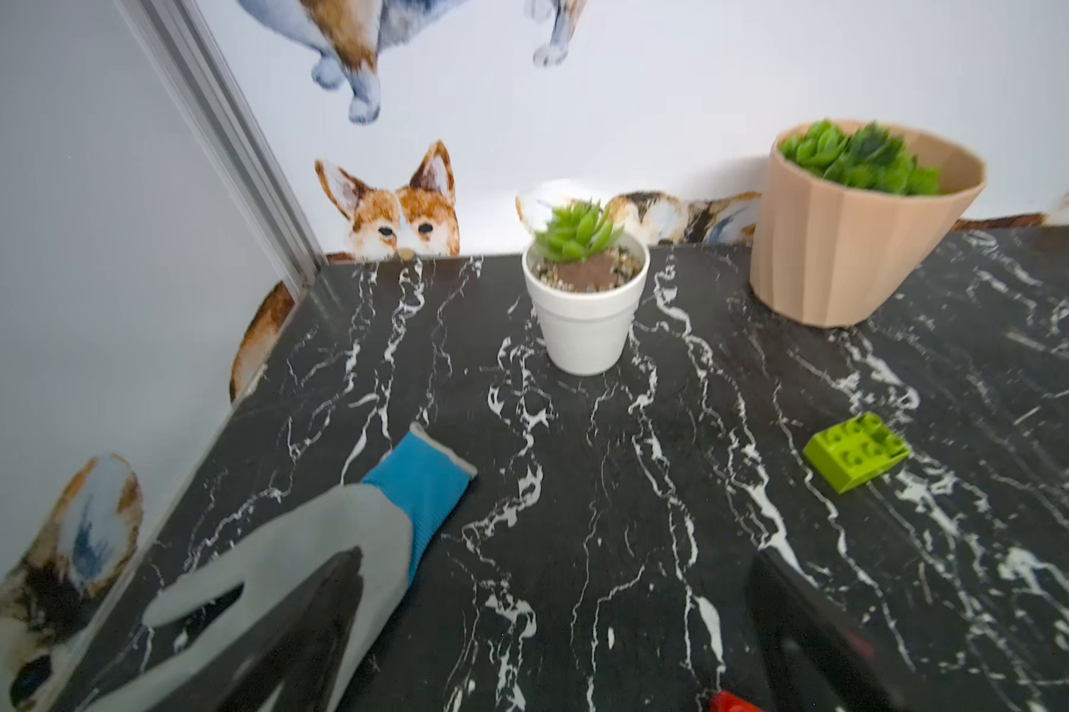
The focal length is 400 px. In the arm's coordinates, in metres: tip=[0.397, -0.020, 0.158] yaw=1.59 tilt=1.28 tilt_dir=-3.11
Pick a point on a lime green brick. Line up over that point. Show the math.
Lime green brick: pixel (857, 448)
Where the gripper would land: (566, 687)
Error right in the image: about 0.188 m
Error up in the image: about 0.108 m
Image right, in the arm's axes = (cos(yaw), sin(yaw)) = (cos(1.59), sin(1.59)) = (-0.019, 1.000)
Image up, in the arm's axes = (-sin(yaw), cos(yaw)) = (-1.000, -0.019)
Move = error right * image right + error up * image up = 0.188 * (-0.019, 1.000) + 0.108 * (-1.000, -0.019) = (-0.112, 0.186) m
Goal = tip + move = (0.397, -0.020) + (-0.112, 0.186) = (0.285, 0.166) m
Distance to move = sqrt((-0.112)^2 + 0.186^2) = 0.217 m
Lined up to begin with (within 0.02 m)? 0.217 >= 0.02, so no
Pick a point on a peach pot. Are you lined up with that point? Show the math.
Peach pot: pixel (841, 243)
Where the gripper would land: (566, 687)
Error right in the image: about 0.203 m
Error up in the image: about 0.220 m
Image right, in the arm's axes = (cos(yaw), sin(yaw)) = (cos(1.59), sin(1.59)) = (-0.019, 1.000)
Image up, in the arm's axes = (-sin(yaw), cos(yaw)) = (-1.000, -0.019)
Move = error right * image right + error up * image up = 0.203 * (-0.019, 1.000) + 0.220 * (-1.000, -0.019) = (-0.224, 0.199) m
Goal = tip + move = (0.397, -0.020) + (-0.224, 0.199) = (0.173, 0.179) m
Distance to move = sqrt((-0.224)^2 + 0.199^2) = 0.300 m
Lined up (within 0.02 m)? 0.300 >= 0.02, so no
